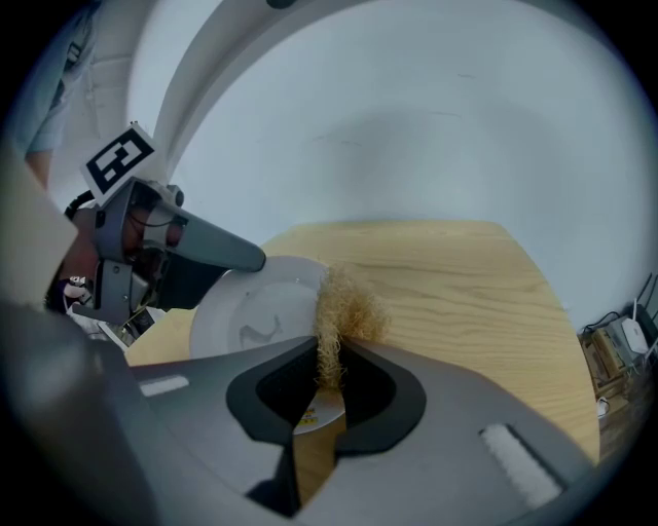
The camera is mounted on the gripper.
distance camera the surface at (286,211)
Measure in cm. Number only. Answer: 50.7
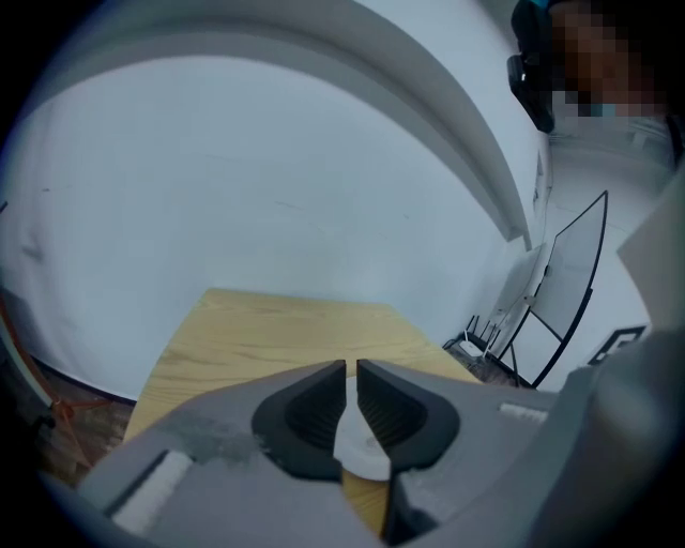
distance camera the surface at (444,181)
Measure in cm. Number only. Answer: 51.4
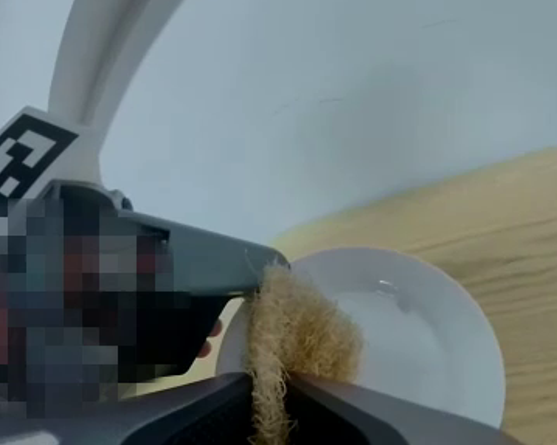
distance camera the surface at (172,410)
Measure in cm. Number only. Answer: 5.5
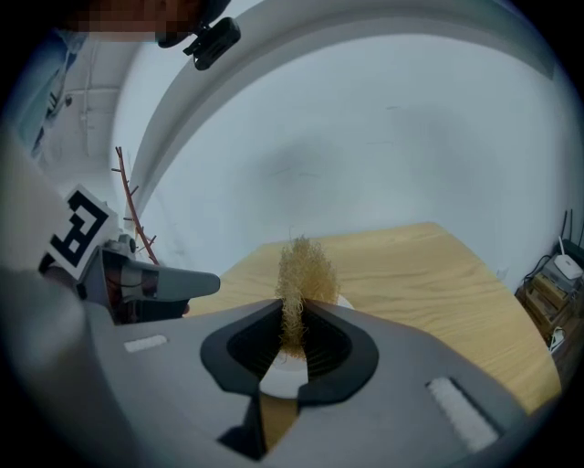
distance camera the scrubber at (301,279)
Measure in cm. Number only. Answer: 10.5
